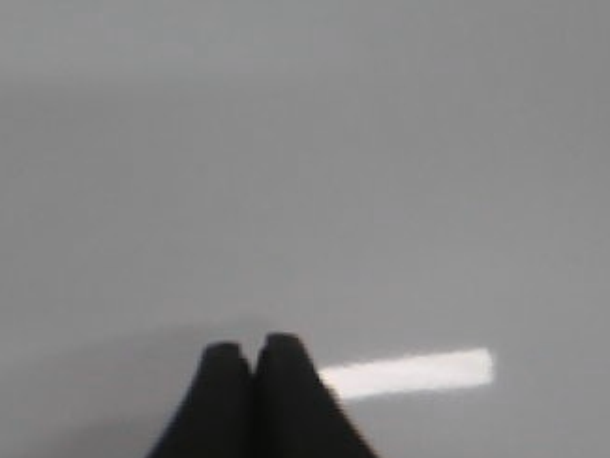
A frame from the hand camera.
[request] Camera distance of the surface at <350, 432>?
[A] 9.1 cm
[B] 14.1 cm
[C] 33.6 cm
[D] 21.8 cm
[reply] [A] 9.1 cm
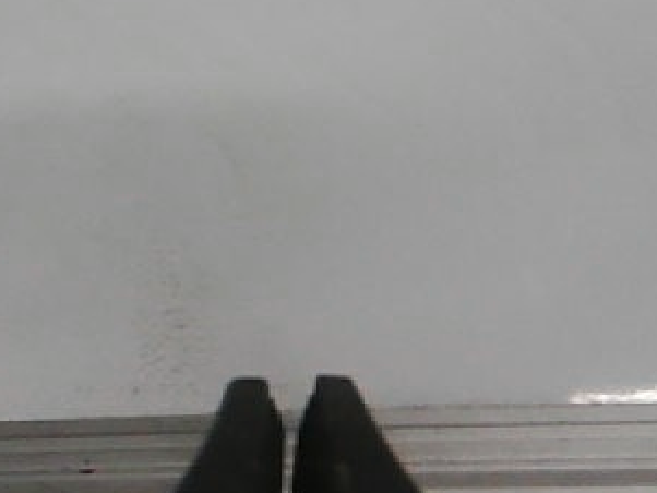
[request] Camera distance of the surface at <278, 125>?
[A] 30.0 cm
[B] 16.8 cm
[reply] [B] 16.8 cm
